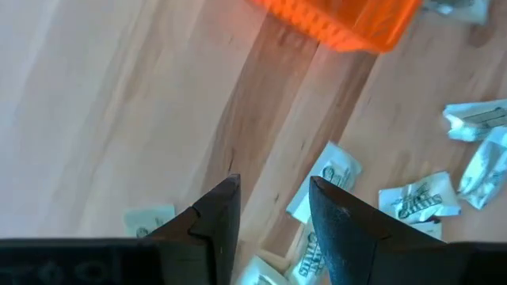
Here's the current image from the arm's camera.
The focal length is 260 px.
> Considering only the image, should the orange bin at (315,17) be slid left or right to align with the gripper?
left
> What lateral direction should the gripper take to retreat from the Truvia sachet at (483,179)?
left
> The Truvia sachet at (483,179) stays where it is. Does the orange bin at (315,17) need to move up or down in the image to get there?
down
